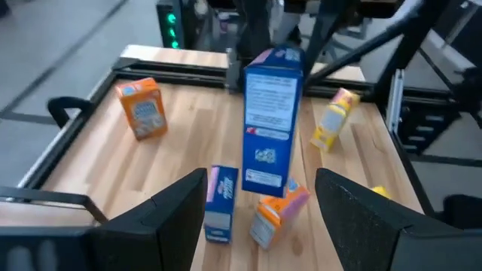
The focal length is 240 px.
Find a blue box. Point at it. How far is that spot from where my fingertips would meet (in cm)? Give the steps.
Where the fingertips would meet: at (265, 180), depth ≈ 11.0 cm
Blue box: at (274, 120), depth ≈ 18.7 cm
Ahead = object depth − fingertip depth = 18.7 − 11.0 = 7.7 cm
Right of the fingertips ≈ 1.4 cm
Down from the fingertips ≈ -3.3 cm
Total distance = √(ahead² + right² + down²) = √(7.7² + 1.4² + (-3.3)²) = 8.5 cm
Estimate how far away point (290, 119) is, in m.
0.183
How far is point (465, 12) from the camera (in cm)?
283.1
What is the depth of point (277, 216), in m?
0.315
